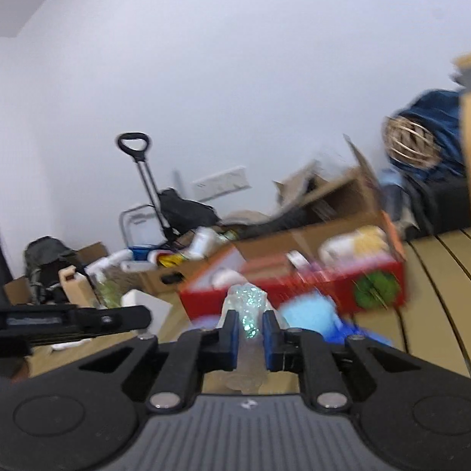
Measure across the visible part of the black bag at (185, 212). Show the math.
Actual size ~ 13.3 cm
Edges: (177, 232), (191, 200)
Apparent size = sqrt((191 - 177)**2 + (232 - 200)**2) = 35 px
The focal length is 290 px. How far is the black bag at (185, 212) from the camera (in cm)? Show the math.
Depth = focal length * actual size / apparent size = 290 * 13.3 / 35 = 110.2 cm
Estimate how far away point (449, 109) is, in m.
0.659
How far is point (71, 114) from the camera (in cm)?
131.8
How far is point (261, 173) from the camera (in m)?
1.139
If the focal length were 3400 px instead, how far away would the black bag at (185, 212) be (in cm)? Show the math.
Depth = focal length * actual size / apparent size = 3400 * 13.3 / 35 = 1292.0 cm
